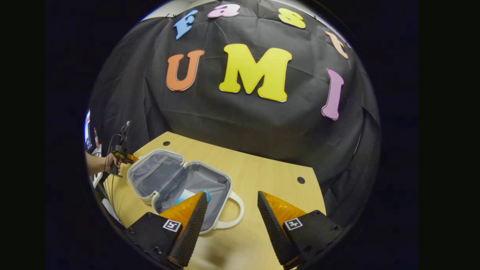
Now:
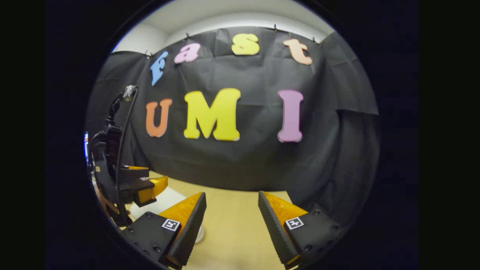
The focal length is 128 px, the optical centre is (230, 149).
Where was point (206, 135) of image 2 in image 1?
[249, 91]
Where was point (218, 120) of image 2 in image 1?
[265, 77]
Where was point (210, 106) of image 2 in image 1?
[256, 61]
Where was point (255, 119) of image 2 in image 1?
[303, 86]
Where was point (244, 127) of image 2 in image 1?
[292, 91]
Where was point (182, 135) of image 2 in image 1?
[217, 88]
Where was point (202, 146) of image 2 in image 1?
[241, 102]
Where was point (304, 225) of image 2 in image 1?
on the gripper
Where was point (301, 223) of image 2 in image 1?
on the gripper
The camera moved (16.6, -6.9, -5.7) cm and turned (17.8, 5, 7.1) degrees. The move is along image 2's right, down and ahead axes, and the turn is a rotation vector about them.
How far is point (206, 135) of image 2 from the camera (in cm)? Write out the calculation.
In image 1: (249, 91)
Lens distortion: too large to triangulate
Depth by eye ≈ 80.1 cm
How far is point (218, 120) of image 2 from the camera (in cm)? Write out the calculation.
In image 1: (265, 77)
Lens distortion: too large to triangulate
Depth by eye ≈ 76.7 cm
